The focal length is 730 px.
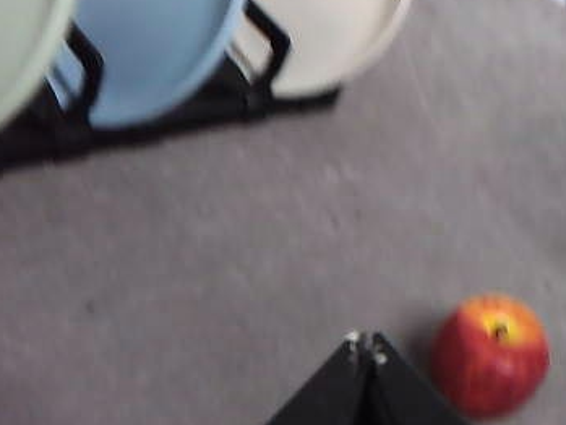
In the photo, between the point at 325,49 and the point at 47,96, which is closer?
the point at 47,96

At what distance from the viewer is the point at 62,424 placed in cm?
38.7

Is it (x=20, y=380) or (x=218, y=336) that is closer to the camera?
(x=20, y=380)

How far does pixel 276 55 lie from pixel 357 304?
20.8cm

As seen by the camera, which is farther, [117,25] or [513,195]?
[513,195]

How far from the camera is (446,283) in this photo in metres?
0.536

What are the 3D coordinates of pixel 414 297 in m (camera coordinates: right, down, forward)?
(0.093, 0.061, 0.515)

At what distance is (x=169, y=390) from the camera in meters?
0.414

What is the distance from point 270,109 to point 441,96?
21.1 centimetres

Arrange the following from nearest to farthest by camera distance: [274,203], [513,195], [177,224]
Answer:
[177,224]
[274,203]
[513,195]

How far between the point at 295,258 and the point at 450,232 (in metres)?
0.143

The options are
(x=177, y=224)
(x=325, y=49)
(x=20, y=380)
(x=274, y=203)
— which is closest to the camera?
(x=20, y=380)

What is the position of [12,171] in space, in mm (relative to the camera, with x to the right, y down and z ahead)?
(-173, -27, 499)

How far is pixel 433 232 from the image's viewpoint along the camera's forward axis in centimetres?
57.3

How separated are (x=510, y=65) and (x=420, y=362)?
46.5cm

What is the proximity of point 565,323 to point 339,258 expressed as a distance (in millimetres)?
182

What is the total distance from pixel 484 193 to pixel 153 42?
30.4 centimetres

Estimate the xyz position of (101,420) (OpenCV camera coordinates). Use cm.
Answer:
(-9.2, 10.7, 39.2)

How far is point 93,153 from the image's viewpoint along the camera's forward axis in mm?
526

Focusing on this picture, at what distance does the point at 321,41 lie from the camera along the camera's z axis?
598mm

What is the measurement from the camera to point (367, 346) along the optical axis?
4.92 inches

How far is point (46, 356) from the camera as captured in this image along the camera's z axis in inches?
16.18

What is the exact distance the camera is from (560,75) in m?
0.841
